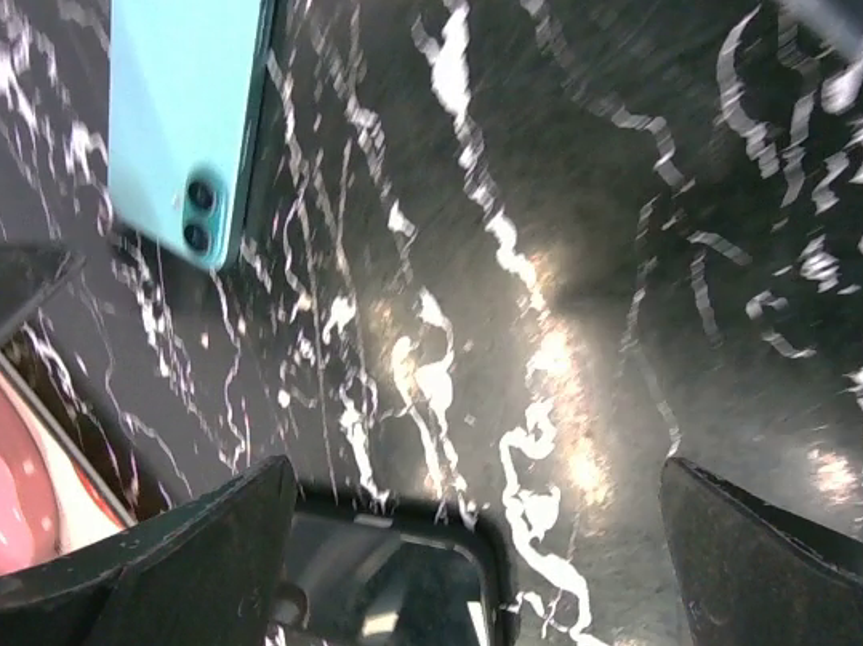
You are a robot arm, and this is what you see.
The teal phone at [186, 56] is positioned to the gripper's left.
Measured from the camera, the teal phone at [186, 56] is 0.228 meters away.
